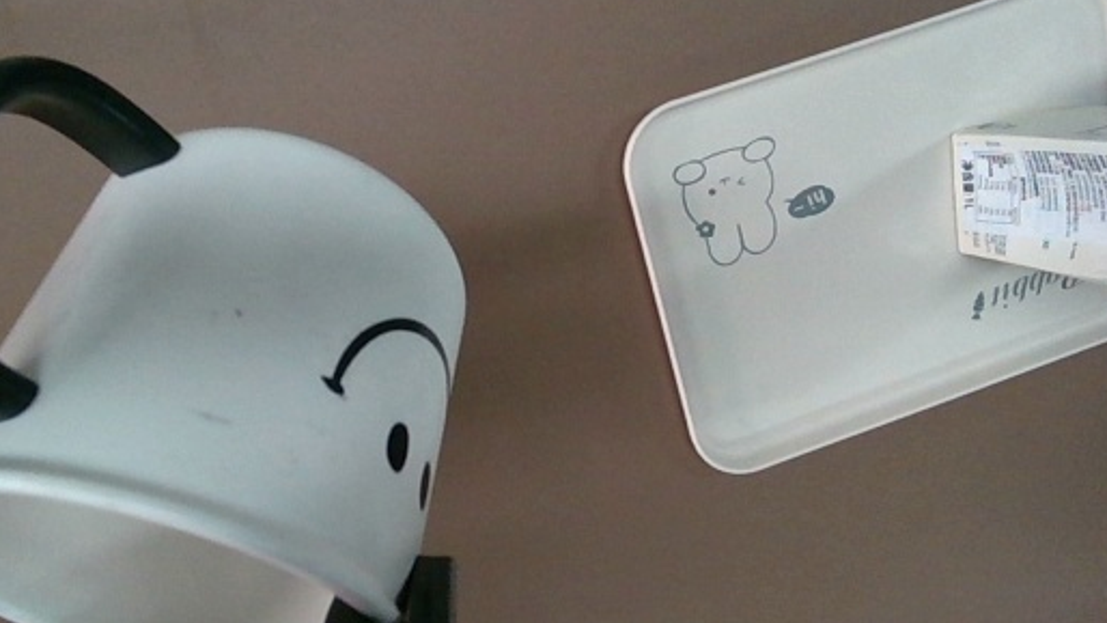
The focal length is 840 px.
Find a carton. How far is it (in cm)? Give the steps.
Location: (1041, 182)
Opposite edges: (1043, 113), (1043, 268)
Size in the image = 268 − 113 = 155 px
True size ≈ 8.5 cm
Depth = focal length × true size / size in the image = 840 × 8.5 / 155 = 46.1 cm
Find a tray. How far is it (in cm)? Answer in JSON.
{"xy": [825, 313], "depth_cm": 47.9}
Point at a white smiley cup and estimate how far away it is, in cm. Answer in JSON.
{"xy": [190, 453], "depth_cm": 11.3}
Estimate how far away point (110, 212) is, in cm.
14.3
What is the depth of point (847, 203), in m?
0.467
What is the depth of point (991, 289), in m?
0.491
